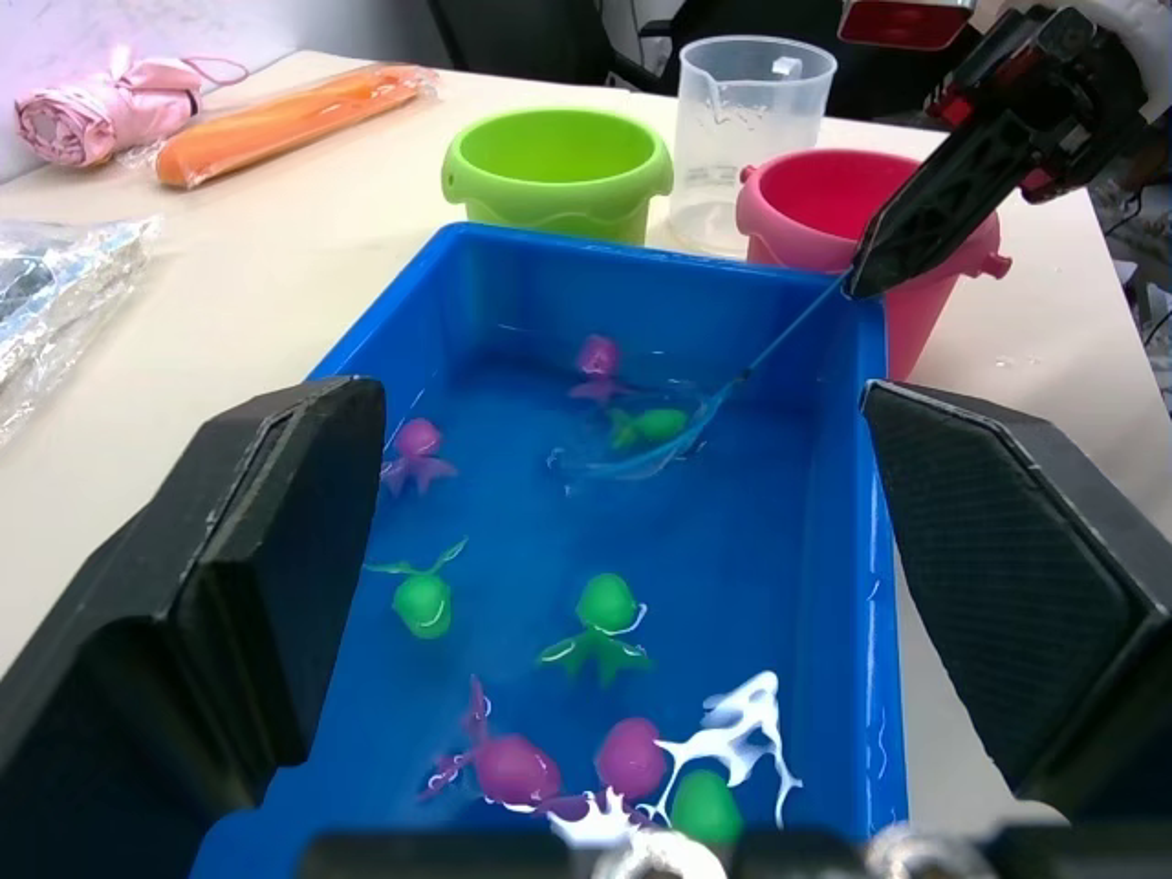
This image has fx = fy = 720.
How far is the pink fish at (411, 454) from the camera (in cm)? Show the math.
Actual span ≈ 2.6 cm
Endpoints: (398, 431), (427, 484)
Span in pixels = √((427 - 398)² + (484 - 431)²) = 60 px
Depth = focal length · actual span / span in pixels = 720 · 2.6 / 60 = 31.2 cm
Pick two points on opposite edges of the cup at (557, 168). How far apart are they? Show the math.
Actual span ≈ 11.2 cm
Endpoints: (447, 153), (671, 185)
Span in pixels = √((671 - 447)² + (185 - 153)²) = 226 px
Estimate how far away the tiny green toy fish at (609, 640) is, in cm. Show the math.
Actual span ≈ 2.8 cm
Endpoints: (579, 620), (649, 667)
Span in pixels = √((649 - 579)² + (667 - 620)²) = 84 px
Depth = focal length · actual span / span in pixels = 720 · 2.8 / 84 = 24.0 cm
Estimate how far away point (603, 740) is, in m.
0.217
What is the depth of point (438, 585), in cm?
24.8
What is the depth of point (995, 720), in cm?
6.9
